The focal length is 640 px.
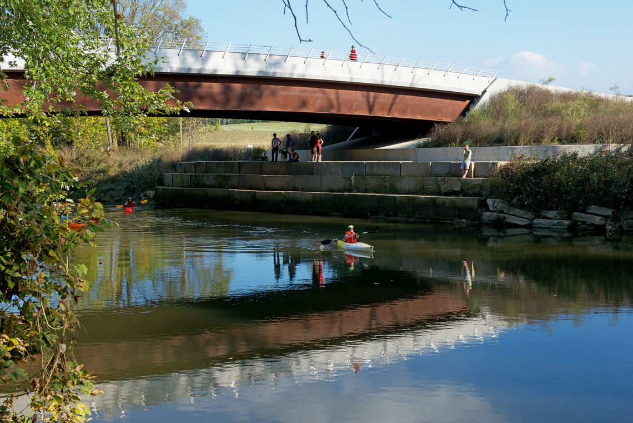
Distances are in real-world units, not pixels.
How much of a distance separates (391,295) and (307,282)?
1.95 meters

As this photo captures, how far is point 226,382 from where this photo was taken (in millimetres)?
6891

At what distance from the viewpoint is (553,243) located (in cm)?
1778

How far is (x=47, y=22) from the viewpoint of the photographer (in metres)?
14.0

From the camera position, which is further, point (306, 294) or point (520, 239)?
point (520, 239)

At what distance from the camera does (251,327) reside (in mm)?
9117

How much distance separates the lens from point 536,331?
8750 millimetres

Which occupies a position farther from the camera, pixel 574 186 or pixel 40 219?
pixel 574 186

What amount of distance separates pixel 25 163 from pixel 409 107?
2814 cm

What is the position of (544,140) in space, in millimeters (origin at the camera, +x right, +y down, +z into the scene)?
(9116, -2813, 25578)

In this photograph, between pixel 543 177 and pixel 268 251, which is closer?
pixel 268 251

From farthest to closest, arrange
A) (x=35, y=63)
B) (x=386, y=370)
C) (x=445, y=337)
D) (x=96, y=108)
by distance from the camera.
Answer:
(x=96, y=108), (x=35, y=63), (x=445, y=337), (x=386, y=370)

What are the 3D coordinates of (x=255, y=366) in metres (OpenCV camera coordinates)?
(-0.70, 1.78, 7.41)

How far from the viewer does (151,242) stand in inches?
749

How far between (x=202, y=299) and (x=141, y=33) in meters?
7.97

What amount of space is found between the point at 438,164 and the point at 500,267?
36.3ft

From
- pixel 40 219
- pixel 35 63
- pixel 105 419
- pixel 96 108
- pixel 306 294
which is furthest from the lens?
pixel 96 108

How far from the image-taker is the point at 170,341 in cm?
846

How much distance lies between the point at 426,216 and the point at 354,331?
51.8 feet

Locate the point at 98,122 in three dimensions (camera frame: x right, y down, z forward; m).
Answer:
(-17.45, -7.11, 51.34)

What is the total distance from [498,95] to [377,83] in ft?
25.7

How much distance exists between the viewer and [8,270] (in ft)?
13.4

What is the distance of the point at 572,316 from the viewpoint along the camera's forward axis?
31.5ft
